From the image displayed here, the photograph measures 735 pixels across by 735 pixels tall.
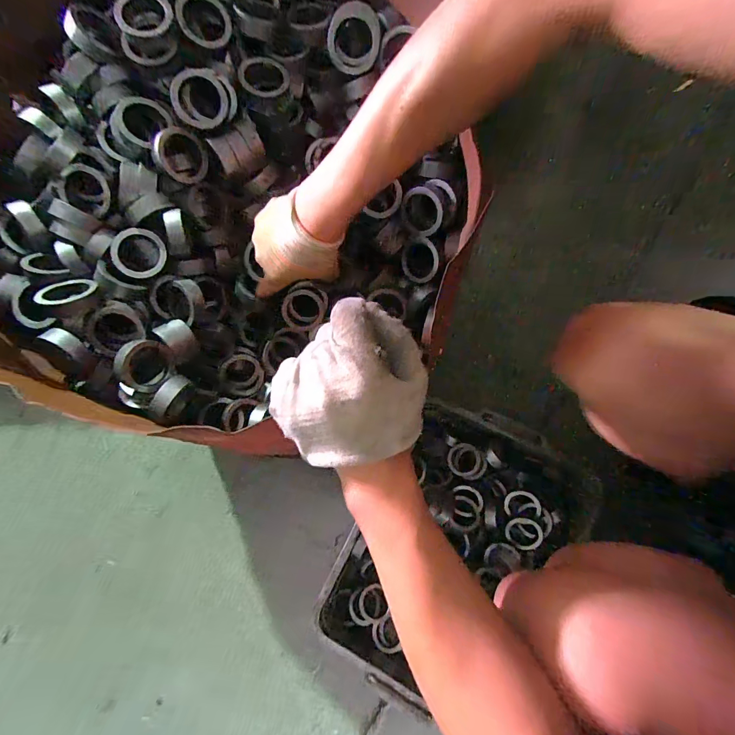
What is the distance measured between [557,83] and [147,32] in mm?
386

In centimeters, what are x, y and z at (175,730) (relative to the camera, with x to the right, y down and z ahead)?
(-32.6, 61.7, 63.8)

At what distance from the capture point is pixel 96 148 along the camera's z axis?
394mm

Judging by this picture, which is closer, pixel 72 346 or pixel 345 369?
pixel 345 369

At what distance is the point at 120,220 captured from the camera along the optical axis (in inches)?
16.30

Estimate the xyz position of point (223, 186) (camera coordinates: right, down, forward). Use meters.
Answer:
(-0.163, -0.204, 0.424)

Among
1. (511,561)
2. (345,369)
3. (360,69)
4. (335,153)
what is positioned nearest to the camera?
(345,369)

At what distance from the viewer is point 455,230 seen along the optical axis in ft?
1.390

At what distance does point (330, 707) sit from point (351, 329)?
2.226ft

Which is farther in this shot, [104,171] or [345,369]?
[104,171]

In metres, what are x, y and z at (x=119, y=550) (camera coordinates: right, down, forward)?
(-0.480, 0.353, 0.726)

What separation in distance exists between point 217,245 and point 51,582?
2.477 feet

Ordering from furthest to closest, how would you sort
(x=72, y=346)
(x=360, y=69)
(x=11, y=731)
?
(x=11, y=731) → (x=360, y=69) → (x=72, y=346)

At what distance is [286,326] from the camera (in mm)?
485

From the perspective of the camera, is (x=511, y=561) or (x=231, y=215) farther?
(x=511, y=561)

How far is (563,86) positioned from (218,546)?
797 mm

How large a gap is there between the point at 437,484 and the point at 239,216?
476mm

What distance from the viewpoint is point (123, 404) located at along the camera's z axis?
1.279 feet

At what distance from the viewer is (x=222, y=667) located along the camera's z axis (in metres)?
0.646

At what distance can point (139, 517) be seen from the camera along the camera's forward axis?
74.0 centimetres

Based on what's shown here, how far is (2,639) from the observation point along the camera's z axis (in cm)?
70.0

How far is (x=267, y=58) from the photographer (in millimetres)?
405

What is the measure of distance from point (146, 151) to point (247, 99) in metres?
0.121
